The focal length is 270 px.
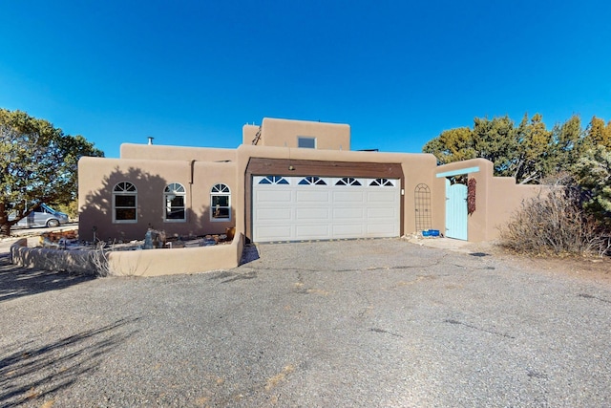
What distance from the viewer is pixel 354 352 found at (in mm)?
2900

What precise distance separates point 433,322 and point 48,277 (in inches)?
305

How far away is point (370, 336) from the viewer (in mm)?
3240

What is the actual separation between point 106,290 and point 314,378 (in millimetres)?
4542

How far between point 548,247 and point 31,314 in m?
11.2

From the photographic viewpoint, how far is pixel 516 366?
103 inches

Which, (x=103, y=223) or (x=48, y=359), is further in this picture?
(x=103, y=223)

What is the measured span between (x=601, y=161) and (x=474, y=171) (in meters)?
3.42

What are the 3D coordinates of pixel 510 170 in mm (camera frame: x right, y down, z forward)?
(16453, -2685, 21969)

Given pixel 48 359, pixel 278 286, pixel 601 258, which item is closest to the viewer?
pixel 48 359

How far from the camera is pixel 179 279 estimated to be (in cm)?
570

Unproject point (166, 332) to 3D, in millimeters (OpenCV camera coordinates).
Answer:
(-1724, 1588, 3395)

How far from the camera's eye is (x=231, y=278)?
5.79 m

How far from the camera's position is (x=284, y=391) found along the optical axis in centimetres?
230

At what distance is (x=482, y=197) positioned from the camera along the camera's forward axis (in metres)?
9.50

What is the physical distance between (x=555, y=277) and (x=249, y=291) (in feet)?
20.0

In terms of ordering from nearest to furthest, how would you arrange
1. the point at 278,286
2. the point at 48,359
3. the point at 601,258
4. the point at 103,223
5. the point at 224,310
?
1. the point at 48,359
2. the point at 224,310
3. the point at 278,286
4. the point at 601,258
5. the point at 103,223

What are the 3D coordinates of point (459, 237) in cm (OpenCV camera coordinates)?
(597, 129, 1059)

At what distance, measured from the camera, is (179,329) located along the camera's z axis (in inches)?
137

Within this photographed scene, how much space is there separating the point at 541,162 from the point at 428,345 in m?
25.2

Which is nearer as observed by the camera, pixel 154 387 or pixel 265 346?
pixel 154 387

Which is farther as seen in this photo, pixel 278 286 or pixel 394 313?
pixel 278 286

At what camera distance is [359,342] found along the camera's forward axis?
3.11 m
